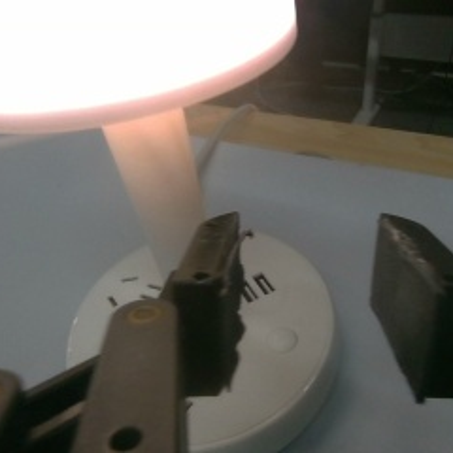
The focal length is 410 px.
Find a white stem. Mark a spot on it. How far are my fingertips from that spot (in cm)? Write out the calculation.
Where the fingertips would meet: pixel (299, 257), depth ≈ 11.2 cm
White stem: pixel (146, 140), depth ≈ 11.2 cm
Forward = object depth − fingertip depth = 11.2 − 11.2 = 0.0 cm
Right of the fingertips ≈ -4.2 cm
Down from the fingertips ≈ -3.2 cm
Straight-line distance = √(forward² + right² + down²) = √(0.0² + (-4.2)² + (-3.2)²) = 5.3 cm
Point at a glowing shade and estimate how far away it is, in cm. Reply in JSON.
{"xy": [16, 65], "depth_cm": 7.6}
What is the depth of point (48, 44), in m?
0.074
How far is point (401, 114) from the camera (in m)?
1.661
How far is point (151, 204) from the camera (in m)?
0.126
